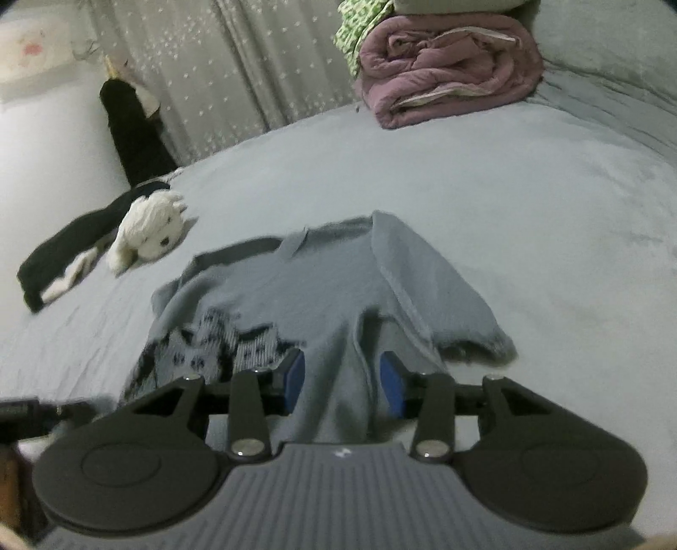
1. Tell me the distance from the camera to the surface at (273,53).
The image puts the surface at (273,53) at a depth of 1.734 meters.
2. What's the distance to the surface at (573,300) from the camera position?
In this image, the depth of the surface at (573,300) is roughly 0.199 meters.
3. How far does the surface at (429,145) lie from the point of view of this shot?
From the look of it, the surface at (429,145) is 0.536 meters from the camera.
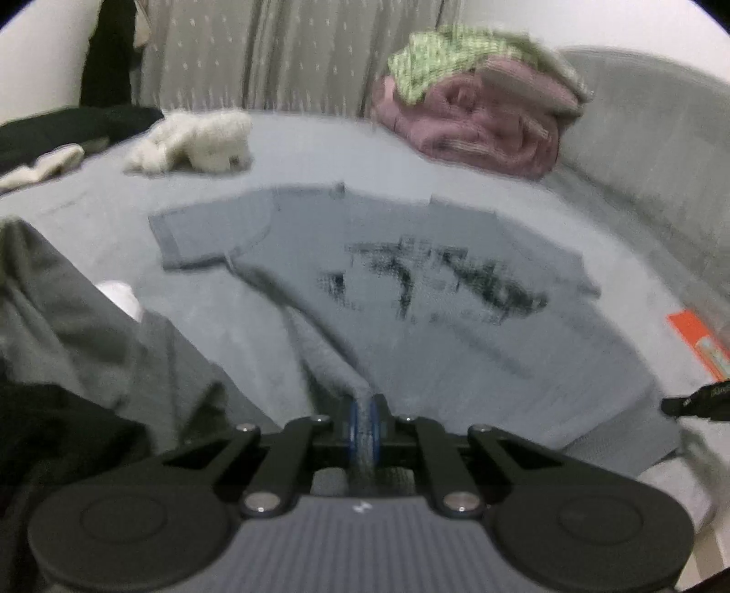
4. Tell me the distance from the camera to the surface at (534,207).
The image puts the surface at (534,207) at a depth of 0.713 meters.
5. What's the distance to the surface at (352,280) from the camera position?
In this image, the depth of the surface at (352,280) is roughly 0.319 meters.
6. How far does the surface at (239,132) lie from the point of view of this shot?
From the look of it, the surface at (239,132) is 0.502 meters from the camera.
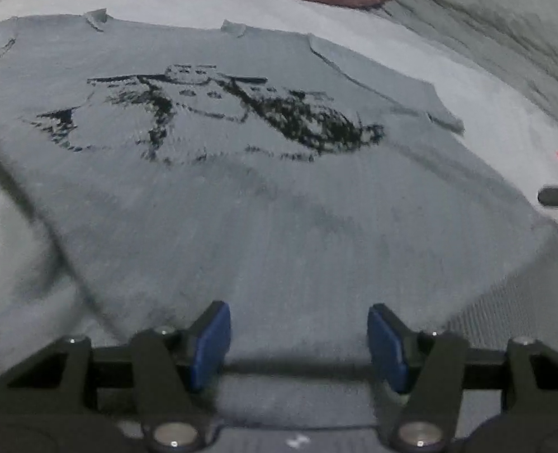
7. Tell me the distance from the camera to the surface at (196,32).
The image puts the surface at (196,32) at a depth of 0.450 meters.
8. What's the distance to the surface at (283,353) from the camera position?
In this image, the depth of the surface at (283,353) is roughly 0.143 meters.
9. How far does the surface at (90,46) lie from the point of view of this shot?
From the look of it, the surface at (90,46) is 0.343 meters from the camera.
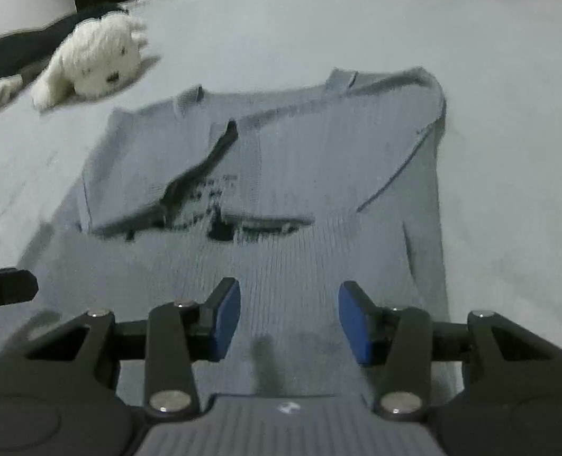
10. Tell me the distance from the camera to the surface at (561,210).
The image puts the surface at (561,210) at a depth of 0.199 meters.
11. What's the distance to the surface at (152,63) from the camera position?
In this image, the depth of the surface at (152,63) is roughly 0.592 meters.
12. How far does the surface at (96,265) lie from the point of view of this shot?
From the look of it, the surface at (96,265) is 0.250 meters from the camera.
